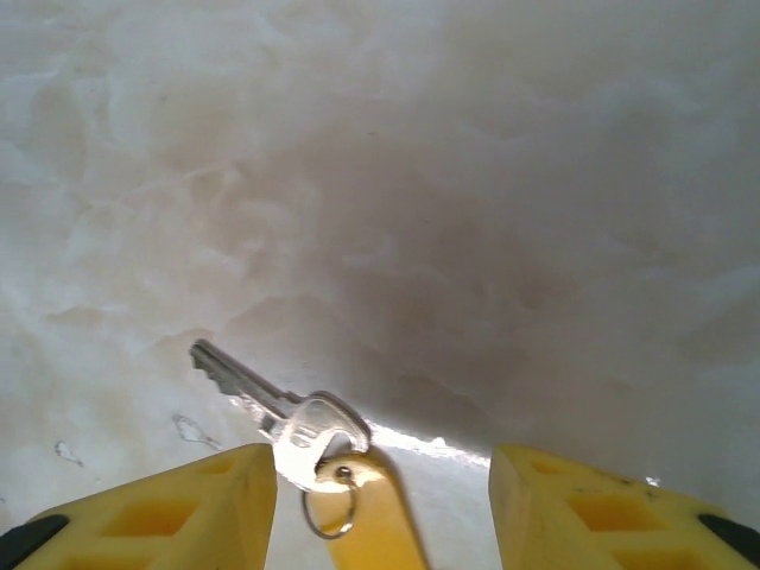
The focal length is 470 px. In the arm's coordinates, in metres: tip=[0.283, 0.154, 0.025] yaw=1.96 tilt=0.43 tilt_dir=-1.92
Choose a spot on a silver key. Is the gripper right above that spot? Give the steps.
Silver key: pixel (299, 426)
Where the gripper would land: (406, 429)
Error right in the image ≈ -0.028 m
Error up in the image ≈ -0.003 m
Image right, in the arm's axes = (cos(yaw), sin(yaw)) = (cos(1.96), sin(1.96)) = (-0.379, 0.925)
Image up, in the arm's axes = (-sin(yaw), cos(yaw)) = (-0.925, -0.379)
Move = error right × image right + error up × image up = -0.028 × (-0.379, 0.925) + (-0.003) × (-0.925, -0.379) = (0.013, -0.025) m
Target = tip + move = (0.283, 0.154) + (0.013, -0.025) = (0.296, 0.129) m
Length of the move = √(0.013² + (-0.025)²) = 0.028 m
Lined up (within 0.02 m)? 0.028 ≥ 0.02, so no
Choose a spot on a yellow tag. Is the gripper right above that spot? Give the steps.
Yellow tag: pixel (381, 540)
Where the gripper would land: (406, 429)
Error right in the image ≈ -0.006 m
Error up in the image ≈ -0.028 m
Image right, in the arm's axes = (cos(yaw), sin(yaw)) = (cos(1.96), sin(1.96)) = (-0.379, 0.925)
Image up, in the arm's axes = (-sin(yaw), cos(yaw)) = (-0.925, -0.379)
Move = error right × image right + error up × image up = -0.006 × (-0.379, 0.925) + (-0.028) × (-0.925, -0.379) = (0.028, 0.005) m
Target = tip + move = (0.283, 0.154) + (0.028, 0.005) = (0.311, 0.159) m
Length of the move = √(0.028² + 0.005²) = 0.028 m
Lined up (within 0.02 m)? 0.028 ≥ 0.02, so no
